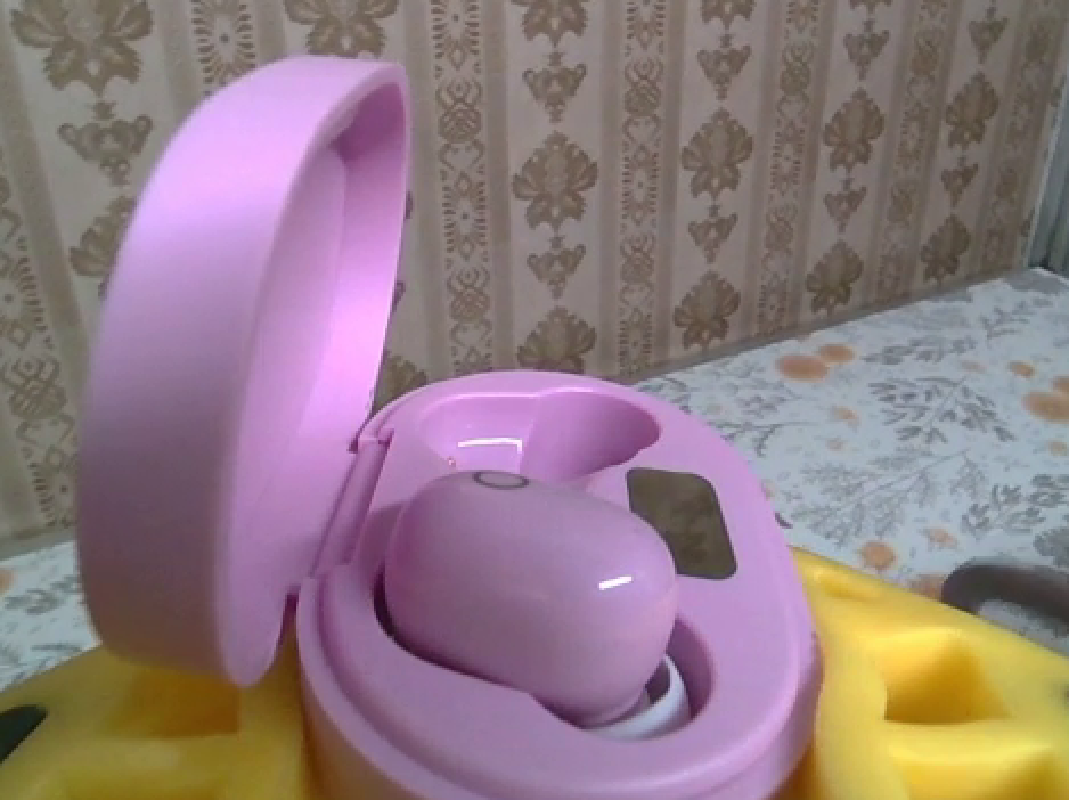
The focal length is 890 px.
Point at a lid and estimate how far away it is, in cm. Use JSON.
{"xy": [242, 331], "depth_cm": 4.4}
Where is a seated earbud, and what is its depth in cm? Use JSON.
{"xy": [532, 586], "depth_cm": 5.7}
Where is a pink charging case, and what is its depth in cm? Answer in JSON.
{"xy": [272, 491], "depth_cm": 7.6}
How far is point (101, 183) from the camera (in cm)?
51.0
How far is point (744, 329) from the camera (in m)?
0.783
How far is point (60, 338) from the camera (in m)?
0.533
